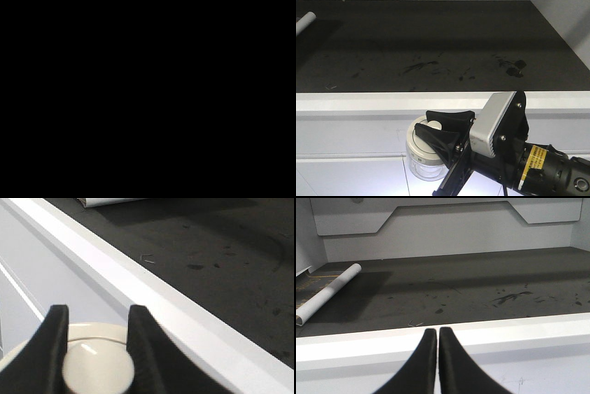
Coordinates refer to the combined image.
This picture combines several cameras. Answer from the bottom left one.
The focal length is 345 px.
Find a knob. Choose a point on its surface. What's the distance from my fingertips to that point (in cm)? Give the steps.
Where the fingertips would meet: pixel (100, 333), depth ≈ 12.0 cm
Knob: pixel (96, 373), depth ≈ 8.0 cm
Ahead = object depth − fingertip depth = 8.0 − 12.0 = -4.0 cm
Right of the fingertips ≈ -0.1 cm
Down from the fingertips ≈ -0.1 cm
Total distance = √(ahead² + right² + down²) = √((-4.0)² + (-0.1)² + (-0.1)²) = 4.0 cm
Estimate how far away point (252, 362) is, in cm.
34.8
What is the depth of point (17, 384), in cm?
7.2
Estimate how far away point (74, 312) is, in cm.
61.9
